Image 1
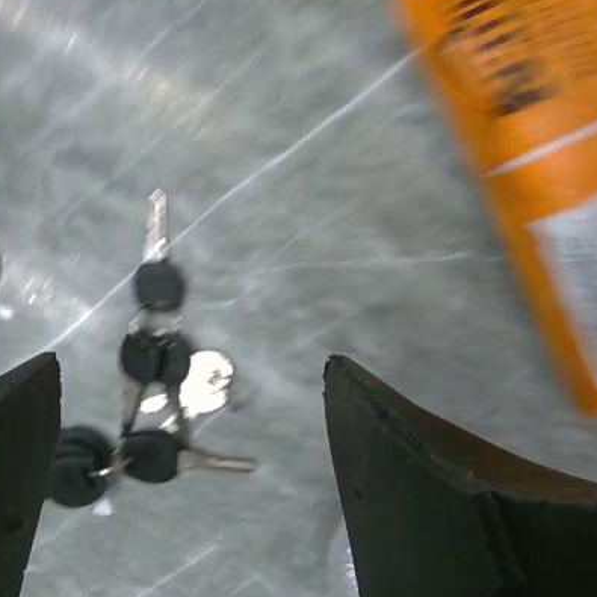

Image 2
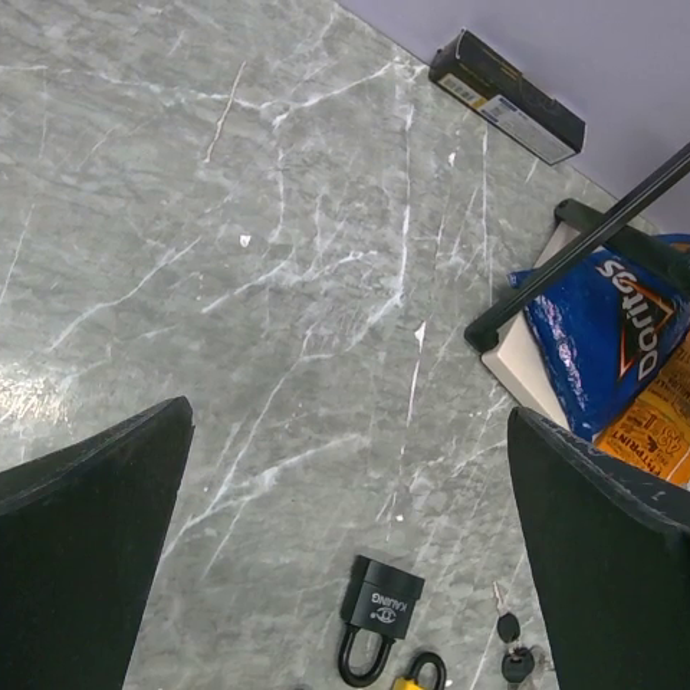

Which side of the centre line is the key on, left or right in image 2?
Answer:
right
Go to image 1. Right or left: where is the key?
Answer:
left
